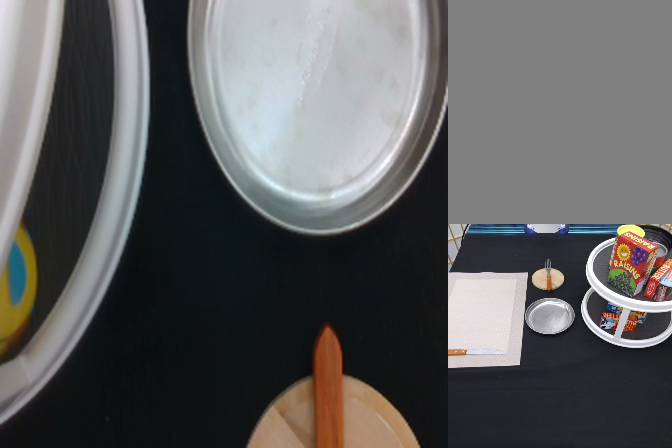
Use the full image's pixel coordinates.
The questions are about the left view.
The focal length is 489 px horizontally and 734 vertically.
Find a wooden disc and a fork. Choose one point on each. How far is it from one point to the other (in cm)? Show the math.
Wooden disc: at (371, 420), depth: about 31.4 cm
Fork: at (328, 384), depth: about 30.8 cm
Gap across the image: about 3.2 cm
Depth gap = 31.4 - 30.8 = 0.6 cm
Straight-line distance = sqrt(gap across the image^2 + depth gap^2) = sqrt(3.2^2 + 0.6^2) = 3.3 cm
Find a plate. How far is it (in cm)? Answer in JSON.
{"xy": [320, 104], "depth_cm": 32.0}
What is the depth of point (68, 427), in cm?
31.4
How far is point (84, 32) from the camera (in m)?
0.306
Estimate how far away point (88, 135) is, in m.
0.307
